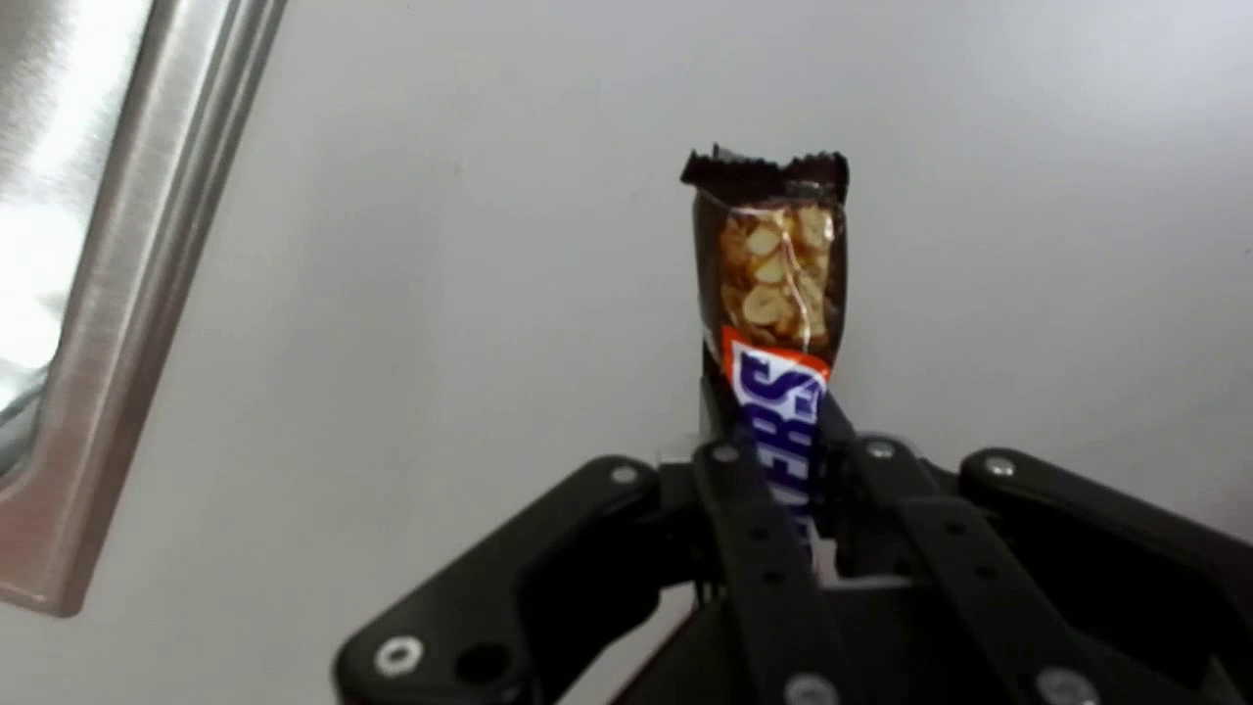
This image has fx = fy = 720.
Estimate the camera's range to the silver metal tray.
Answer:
Roughly 237mm.
